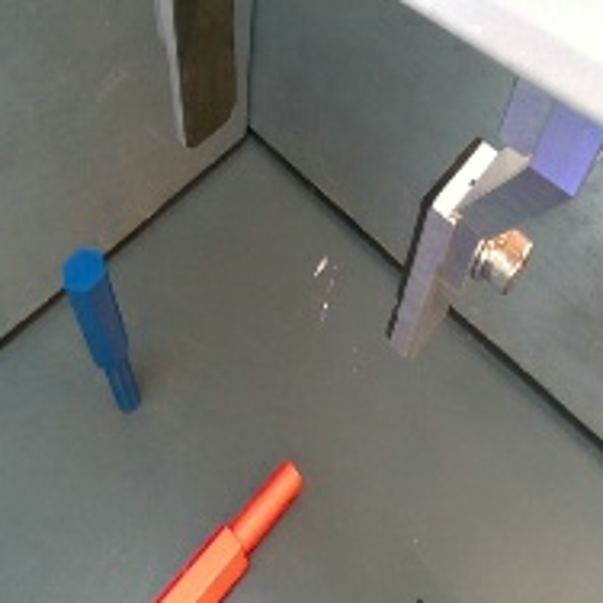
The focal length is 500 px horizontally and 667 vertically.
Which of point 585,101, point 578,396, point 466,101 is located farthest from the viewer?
point 466,101

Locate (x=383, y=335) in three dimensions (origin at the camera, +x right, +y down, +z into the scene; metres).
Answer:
(0.057, 0.018, 0.355)

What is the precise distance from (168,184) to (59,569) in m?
0.224

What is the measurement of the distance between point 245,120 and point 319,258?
0.123 m

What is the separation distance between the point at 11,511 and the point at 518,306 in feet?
1.087

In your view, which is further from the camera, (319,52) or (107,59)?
(319,52)

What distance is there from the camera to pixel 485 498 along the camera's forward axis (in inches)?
11.99

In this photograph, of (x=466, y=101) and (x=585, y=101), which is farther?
(x=466, y=101)

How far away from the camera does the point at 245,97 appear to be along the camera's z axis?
1.423 feet

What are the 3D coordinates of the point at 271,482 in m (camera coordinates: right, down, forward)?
(-0.017, 0.077, 0.283)

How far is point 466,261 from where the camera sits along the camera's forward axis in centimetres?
11.5

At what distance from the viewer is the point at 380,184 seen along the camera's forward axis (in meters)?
0.386

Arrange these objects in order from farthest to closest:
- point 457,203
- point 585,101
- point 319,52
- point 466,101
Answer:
point 319,52 → point 466,101 → point 457,203 → point 585,101

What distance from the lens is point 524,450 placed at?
1.053 ft

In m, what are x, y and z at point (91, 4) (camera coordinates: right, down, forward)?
(-0.153, -0.163, 0.356)

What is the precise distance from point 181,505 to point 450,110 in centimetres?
26.6

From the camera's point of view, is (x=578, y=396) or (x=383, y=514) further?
(x=578, y=396)

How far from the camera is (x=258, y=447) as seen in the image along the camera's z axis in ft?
1.019

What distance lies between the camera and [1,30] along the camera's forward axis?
0.322m

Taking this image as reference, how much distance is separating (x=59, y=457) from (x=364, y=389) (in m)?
0.196

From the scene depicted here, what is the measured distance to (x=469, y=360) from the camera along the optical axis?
349mm

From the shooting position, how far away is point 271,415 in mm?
321

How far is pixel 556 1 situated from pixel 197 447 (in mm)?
277
